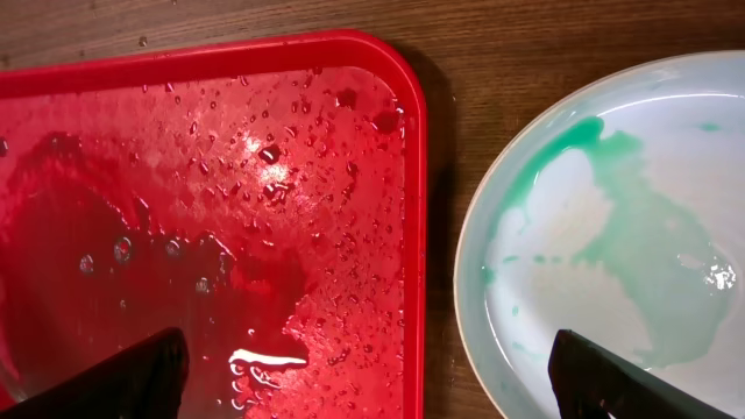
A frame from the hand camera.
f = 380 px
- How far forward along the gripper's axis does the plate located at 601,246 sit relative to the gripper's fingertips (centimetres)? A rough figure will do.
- About 8cm along the axis.
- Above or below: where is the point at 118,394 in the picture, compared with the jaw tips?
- In the picture, the point at 118,394 is below the jaw tips.
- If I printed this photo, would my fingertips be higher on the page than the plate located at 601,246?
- No.
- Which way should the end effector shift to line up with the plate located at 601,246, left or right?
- Easy: right.
